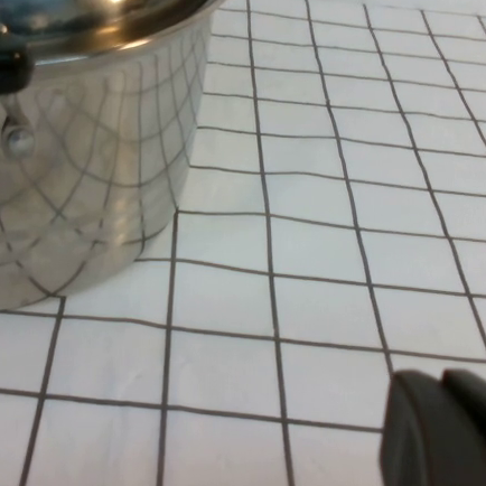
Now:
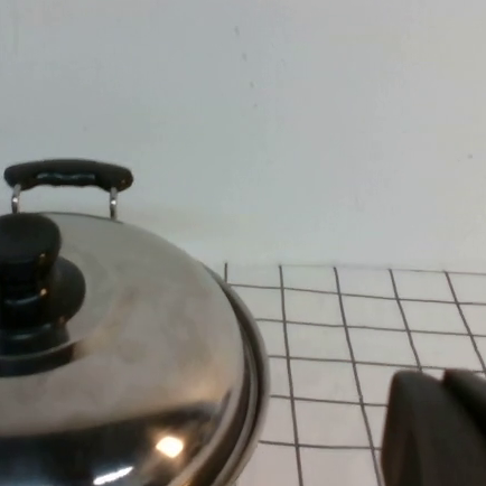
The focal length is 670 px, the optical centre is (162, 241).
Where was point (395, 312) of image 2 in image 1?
[367, 39]
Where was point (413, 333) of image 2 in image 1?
[385, 55]
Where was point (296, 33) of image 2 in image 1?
out of view
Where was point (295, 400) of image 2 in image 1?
[258, 99]
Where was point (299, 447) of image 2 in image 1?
[261, 135]
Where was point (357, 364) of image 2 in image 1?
[325, 76]
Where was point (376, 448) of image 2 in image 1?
[342, 138]
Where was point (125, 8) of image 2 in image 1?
out of view
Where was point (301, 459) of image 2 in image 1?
[263, 144]
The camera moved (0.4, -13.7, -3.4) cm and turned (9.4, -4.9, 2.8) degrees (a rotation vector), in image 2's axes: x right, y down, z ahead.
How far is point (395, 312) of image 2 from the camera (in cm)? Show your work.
Match in image 1: (367, 39)
Lens distortion: small
Without the rotation = (367, 39) rotated by (-9.4, 4.9, -2.8) degrees = (415, 139)
Parallax in y = 139 − 312 = -173 px
Pixels from centre = 139 − 241 = -102 px
Depth = (focal length × move down − pixels from centre × move ahead) ÷ parallax = (670 × (-13.7) − (-102) × (-3.4)) ÷ (-173) = (-9179 − 346.8) ÷ (-173) = -9525.8 ÷ (-173) = 55.1 cm
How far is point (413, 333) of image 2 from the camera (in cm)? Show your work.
Match in image 1: (385, 55)
Lens distortion: small
Without the rotation = (385, 55) rotated by (-9.4, 4.9, -2.8) degrees = (435, 153)
Parallax in y = 153 − 333 = -180 px
Pixels from centre = 153 − 241 = -88 px
Depth = (focal length × move down − pixels from centre × move ahead) ÷ parallax = (670 × (-13.7) − (-88) × (-3.4)) ÷ (-180) = (-9179 − 299.2) ÷ (-180) = -9478.2 ÷ (-180) = 52.7 cm
